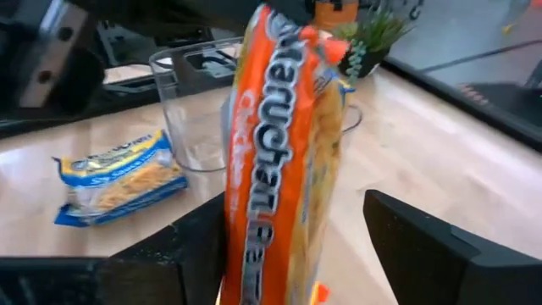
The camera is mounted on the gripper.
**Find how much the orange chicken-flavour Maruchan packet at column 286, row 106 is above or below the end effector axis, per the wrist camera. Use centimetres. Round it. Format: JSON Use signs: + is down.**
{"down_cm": -4}

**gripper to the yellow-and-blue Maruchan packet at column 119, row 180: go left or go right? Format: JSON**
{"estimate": "left"}

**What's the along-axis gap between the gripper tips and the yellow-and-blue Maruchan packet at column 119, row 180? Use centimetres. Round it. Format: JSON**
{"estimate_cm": 17}

